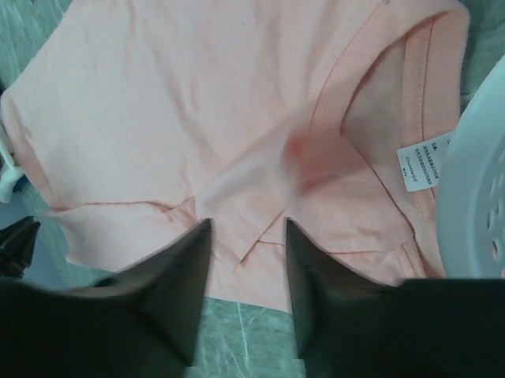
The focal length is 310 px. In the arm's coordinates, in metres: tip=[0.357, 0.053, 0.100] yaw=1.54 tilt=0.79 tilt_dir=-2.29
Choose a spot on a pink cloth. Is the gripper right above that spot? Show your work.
Pink cloth: pixel (155, 106)
Going straight down, the gripper lands at: (330, 175)
Offset right in the picture ≈ -0.185 m
Offset up in the picture ≈ 0.029 m
Picture right, in the arm's axes = (cos(yaw), sin(yaw)) = (cos(1.54), sin(1.54)) = (0.031, 1.000)
Picture up, in the arm's axes = (-sin(yaw), cos(yaw)) = (-1.000, 0.031)
Move = offset right × picture right + offset up × picture up = -0.185 × (0.031, 1.000) + 0.029 × (-1.000, 0.031) = (-0.035, -0.184) m
New position = tip + move = (0.357, 0.053) + (-0.035, -0.184) = (0.322, -0.131) m
Length of the move = √((-0.035)² + (-0.184)²) = 0.187 m
Lined up (within 0.02 m)? 0.187 ≥ 0.02, so no
